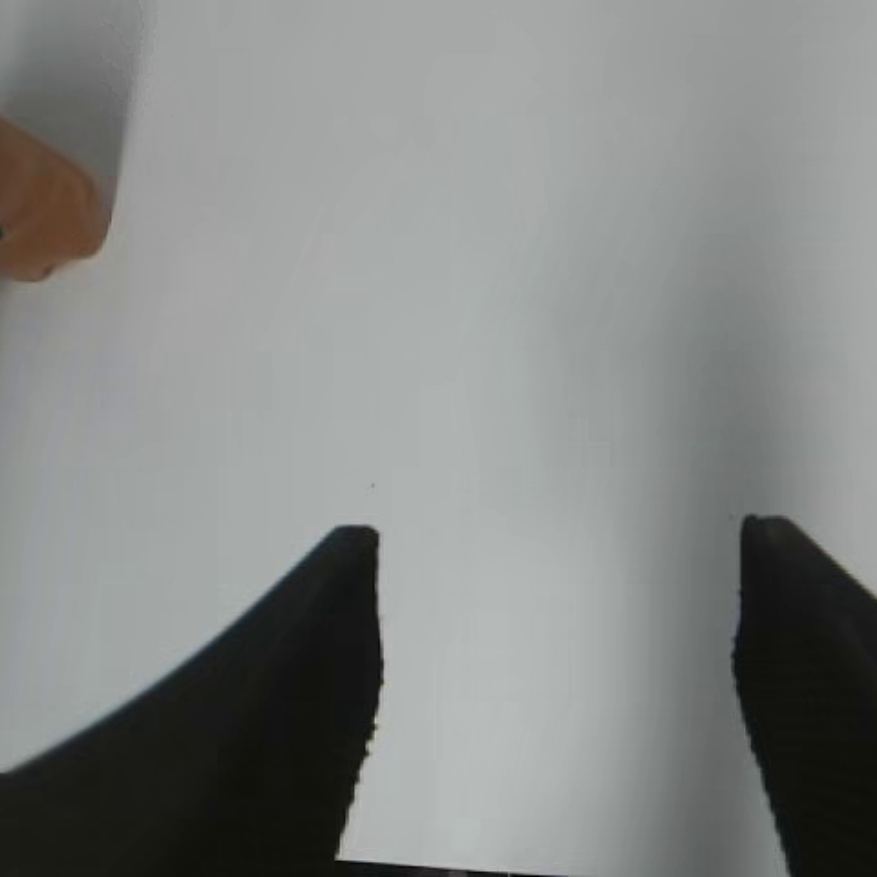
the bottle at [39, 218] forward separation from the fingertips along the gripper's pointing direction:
0.287 m.
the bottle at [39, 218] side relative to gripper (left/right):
Left.
